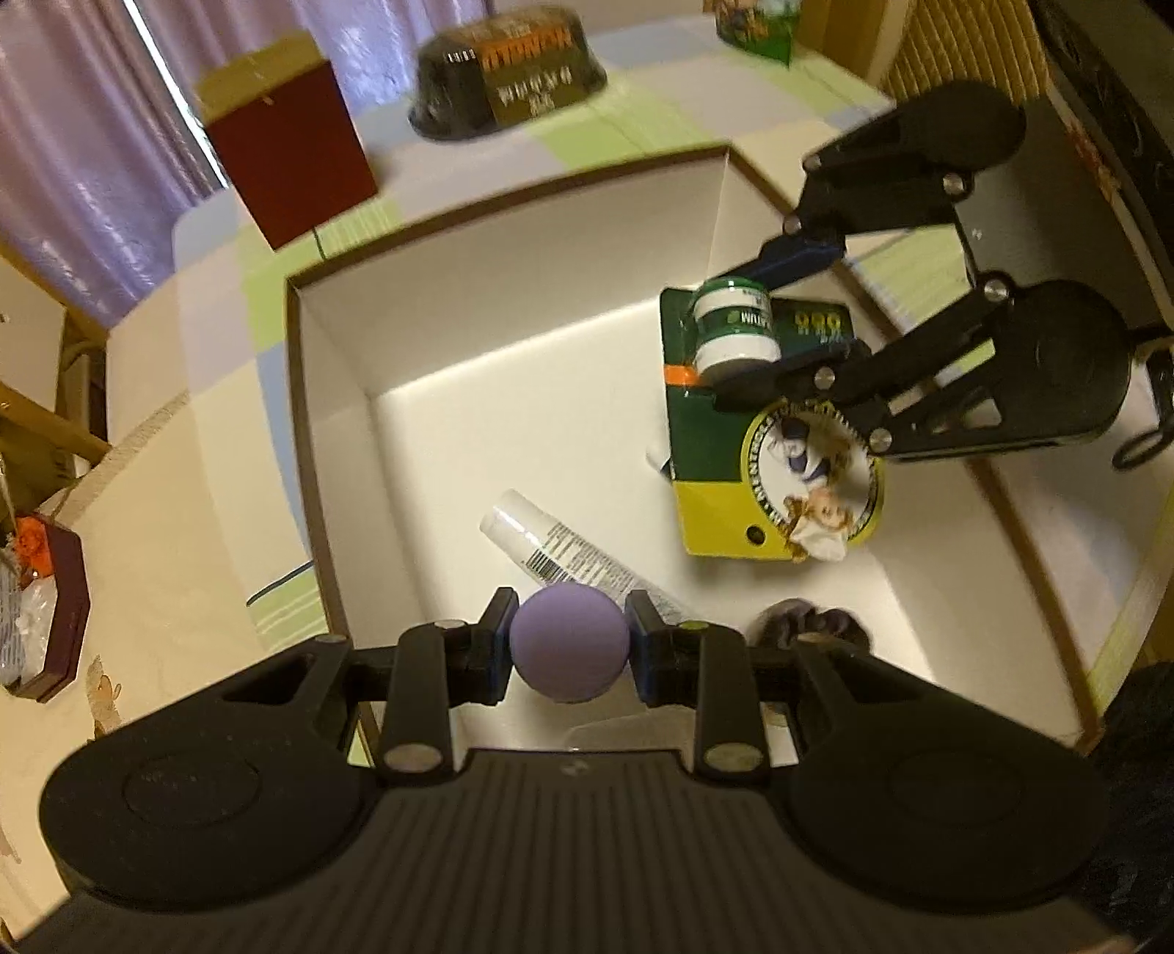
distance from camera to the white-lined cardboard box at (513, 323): 32.1 centimetres.
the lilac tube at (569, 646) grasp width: 2.7 centimetres.
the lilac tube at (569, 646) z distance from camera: 11.7 centimetres.
